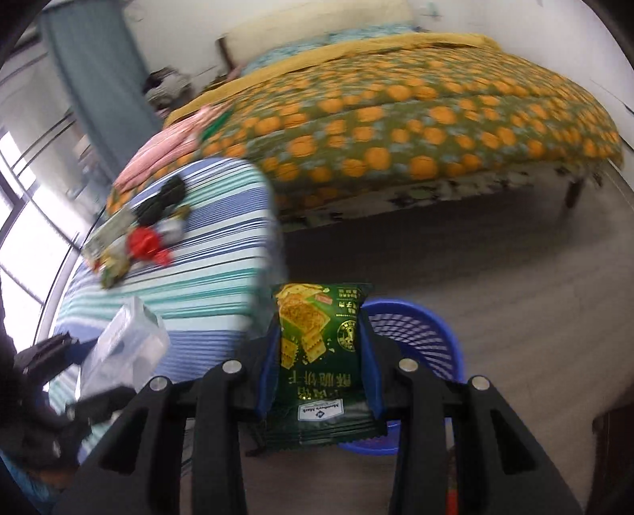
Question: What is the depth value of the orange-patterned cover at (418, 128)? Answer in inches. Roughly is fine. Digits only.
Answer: 16

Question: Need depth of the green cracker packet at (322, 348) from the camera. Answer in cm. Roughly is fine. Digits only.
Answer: 10

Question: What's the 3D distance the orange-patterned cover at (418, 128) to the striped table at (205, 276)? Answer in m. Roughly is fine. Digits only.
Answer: 0.44

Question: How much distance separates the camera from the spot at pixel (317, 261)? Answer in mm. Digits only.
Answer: 808

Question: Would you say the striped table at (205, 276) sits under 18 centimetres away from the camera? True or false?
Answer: False.

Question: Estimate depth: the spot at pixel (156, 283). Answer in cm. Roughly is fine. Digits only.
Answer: 27

